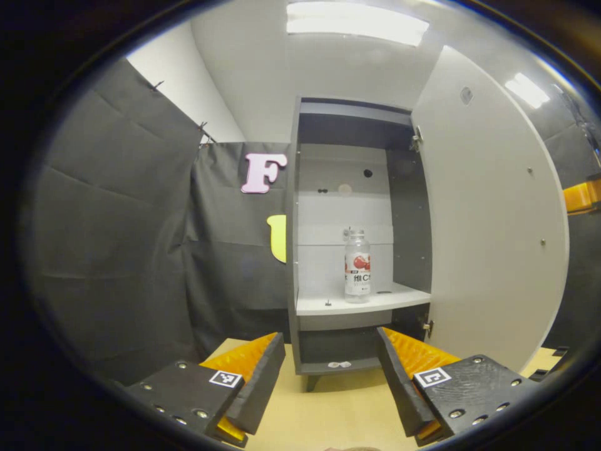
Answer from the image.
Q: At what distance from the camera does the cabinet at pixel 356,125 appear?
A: 559 millimetres
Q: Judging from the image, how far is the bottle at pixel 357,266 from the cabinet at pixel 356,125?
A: 497 millimetres
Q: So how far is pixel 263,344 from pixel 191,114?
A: 2206 millimetres
